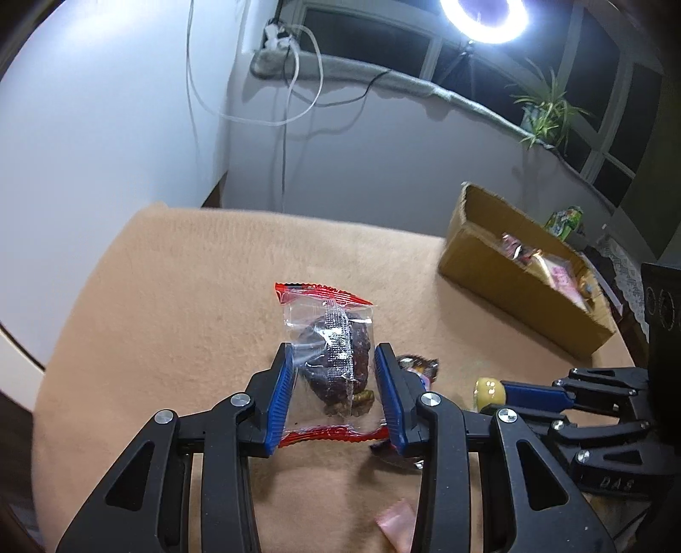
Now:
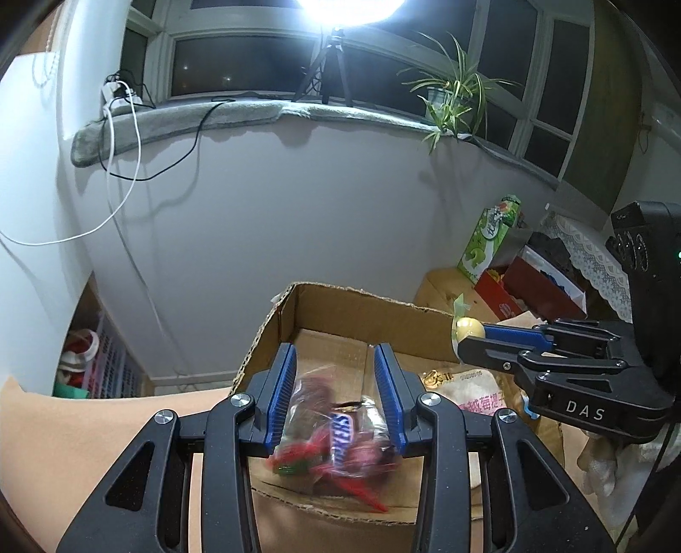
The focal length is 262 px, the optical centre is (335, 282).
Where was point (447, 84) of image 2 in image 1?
[542, 103]
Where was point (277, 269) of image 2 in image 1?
[395, 211]
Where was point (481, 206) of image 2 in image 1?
[552, 209]
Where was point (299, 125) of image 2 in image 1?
[441, 105]
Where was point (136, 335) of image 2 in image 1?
hidden
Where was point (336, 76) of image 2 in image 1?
[464, 78]
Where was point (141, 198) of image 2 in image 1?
[304, 120]
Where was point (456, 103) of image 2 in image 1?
[548, 119]
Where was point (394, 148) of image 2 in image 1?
[499, 141]
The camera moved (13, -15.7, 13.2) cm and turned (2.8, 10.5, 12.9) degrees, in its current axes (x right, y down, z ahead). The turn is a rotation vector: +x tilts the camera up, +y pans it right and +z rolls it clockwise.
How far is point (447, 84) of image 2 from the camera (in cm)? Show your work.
Match in image 1: (542, 103)
Lens distortion: too large to triangulate
Estimated depth ~ 44.9 cm
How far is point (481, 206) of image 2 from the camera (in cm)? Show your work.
Match in image 1: (552, 209)
Lens distortion: too large to triangulate
Estimated depth ~ 72.3 cm
